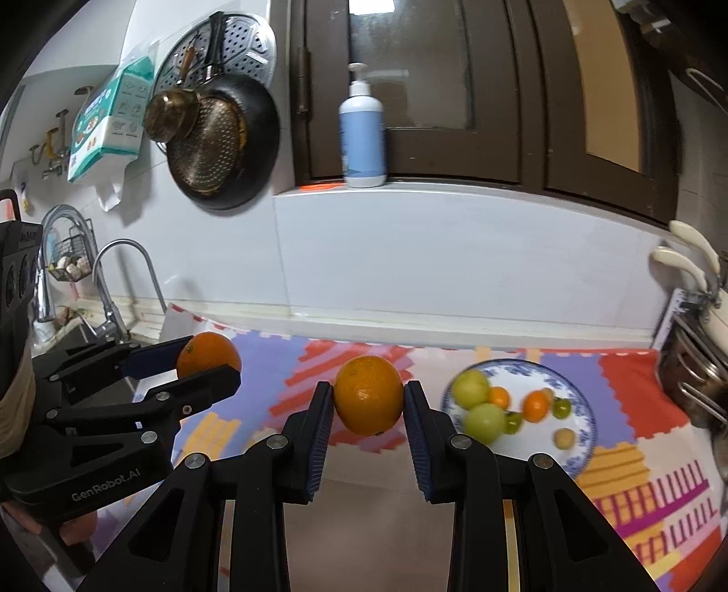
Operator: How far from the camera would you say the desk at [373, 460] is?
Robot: 276mm
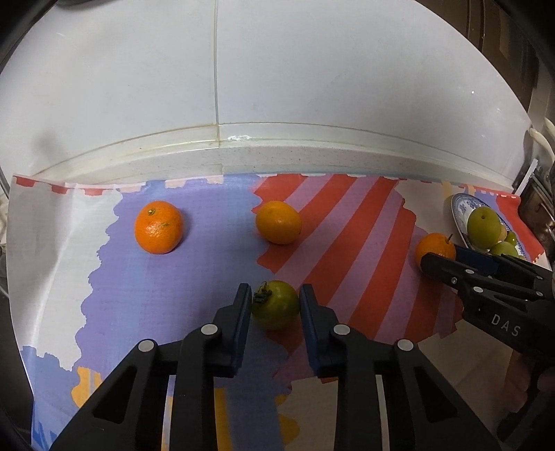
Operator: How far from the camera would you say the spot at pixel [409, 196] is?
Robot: 223mm
